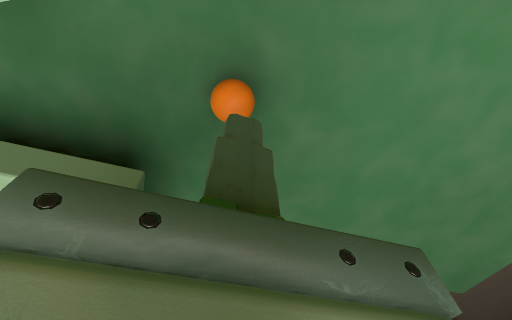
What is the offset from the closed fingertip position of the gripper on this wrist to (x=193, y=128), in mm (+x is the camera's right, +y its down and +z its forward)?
(-47, -11, 75)

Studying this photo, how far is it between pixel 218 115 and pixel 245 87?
29 millimetres

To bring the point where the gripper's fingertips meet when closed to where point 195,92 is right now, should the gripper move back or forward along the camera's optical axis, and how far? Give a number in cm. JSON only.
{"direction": "forward", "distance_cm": 5.6}

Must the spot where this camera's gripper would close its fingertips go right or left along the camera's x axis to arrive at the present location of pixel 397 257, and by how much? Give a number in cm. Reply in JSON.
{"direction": "right", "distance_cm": 4.9}

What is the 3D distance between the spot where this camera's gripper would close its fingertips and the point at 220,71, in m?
0.07

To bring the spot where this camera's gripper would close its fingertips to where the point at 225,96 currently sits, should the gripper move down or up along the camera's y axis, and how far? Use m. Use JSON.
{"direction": "up", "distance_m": 0.027}

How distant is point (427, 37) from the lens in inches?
7.37

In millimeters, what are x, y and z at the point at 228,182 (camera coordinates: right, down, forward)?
(-10, 8, 94)

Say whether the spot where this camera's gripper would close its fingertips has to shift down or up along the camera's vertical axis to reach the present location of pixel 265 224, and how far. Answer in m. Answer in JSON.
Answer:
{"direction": "down", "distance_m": 0.035}

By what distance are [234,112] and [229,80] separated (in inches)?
0.96

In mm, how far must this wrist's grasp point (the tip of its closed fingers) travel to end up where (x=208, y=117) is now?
79

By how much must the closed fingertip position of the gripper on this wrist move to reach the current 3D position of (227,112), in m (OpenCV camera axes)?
(-0.012, -0.017, 0.031)

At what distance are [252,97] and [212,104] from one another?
0.099 ft

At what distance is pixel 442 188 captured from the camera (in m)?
0.28

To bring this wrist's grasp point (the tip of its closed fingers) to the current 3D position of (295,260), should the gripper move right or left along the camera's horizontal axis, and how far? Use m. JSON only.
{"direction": "right", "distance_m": 0.018}

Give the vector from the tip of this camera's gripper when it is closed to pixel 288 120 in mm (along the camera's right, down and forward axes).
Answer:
(38, -18, 73)

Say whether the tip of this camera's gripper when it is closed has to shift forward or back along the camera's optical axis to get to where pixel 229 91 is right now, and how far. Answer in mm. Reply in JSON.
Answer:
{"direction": "forward", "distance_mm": 28}

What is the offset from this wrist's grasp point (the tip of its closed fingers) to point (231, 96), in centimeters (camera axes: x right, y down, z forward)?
(-0.8, -2.7, 2.7)

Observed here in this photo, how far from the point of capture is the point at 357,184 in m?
0.27

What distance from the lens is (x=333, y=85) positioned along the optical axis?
0.21 m
